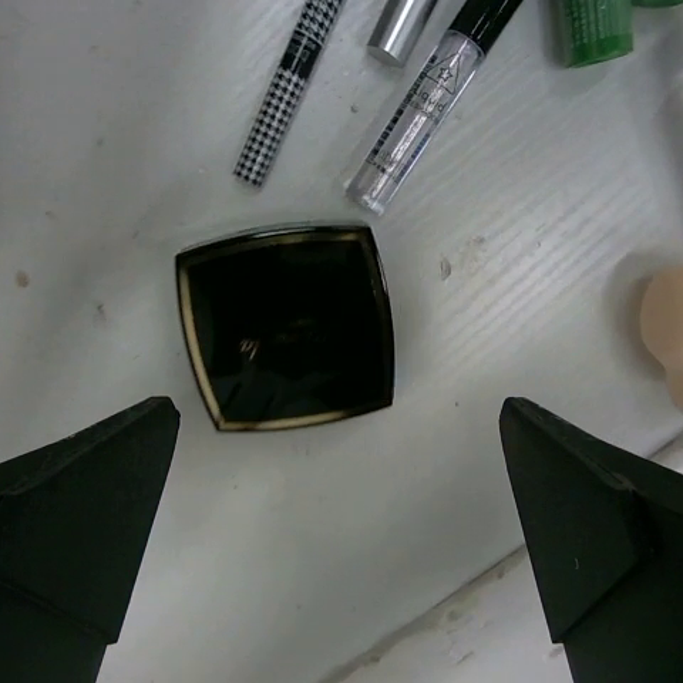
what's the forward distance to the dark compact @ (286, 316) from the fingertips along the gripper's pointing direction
Close to 1.5 inches.
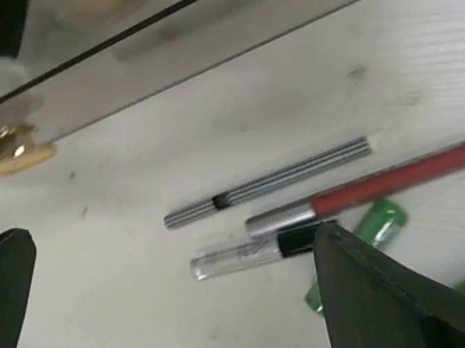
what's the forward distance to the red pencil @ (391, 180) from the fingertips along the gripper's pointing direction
Close to 3.5 inches.
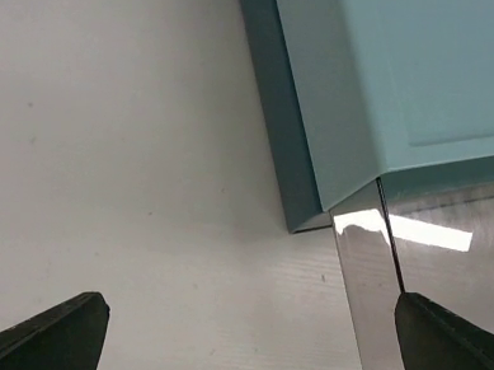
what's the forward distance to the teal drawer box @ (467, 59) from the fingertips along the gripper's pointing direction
Close to 4.5 inches.
